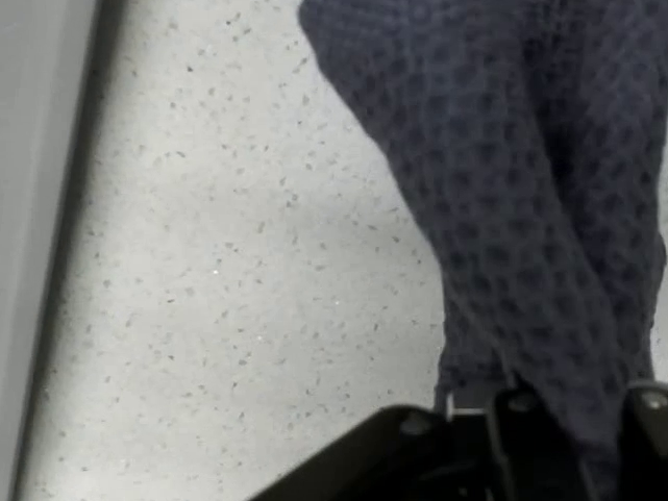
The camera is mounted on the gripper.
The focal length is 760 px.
**In this photo, does the towel at pixel [503, 163] lie less than 30 centimetres from the point the shot was taken from? Reply YES or NO.**
YES

**does the spot at pixel [621, 309] sit closer to the lens than the spot at pixel [279, 499] does
Reply YES or NO.**
NO

**Depth to the spot at pixel [258, 299], please. In cm, please. Spell it out.**
Thirty-one centimetres

**In terms of depth, which comes first from the camera: the spot at pixel [205, 491] or the spot at pixel [654, 68]?**
The spot at pixel [654, 68]

**Is the spot at pixel [178, 40] further back in the scene than the spot at pixel [188, 365]? Reply YES or NO.**
NO

**What's the straight distance from the spot at pixel [205, 491] over to the towel at pixel [503, 163] (cm)? Spell it out.**
Twenty-seven centimetres

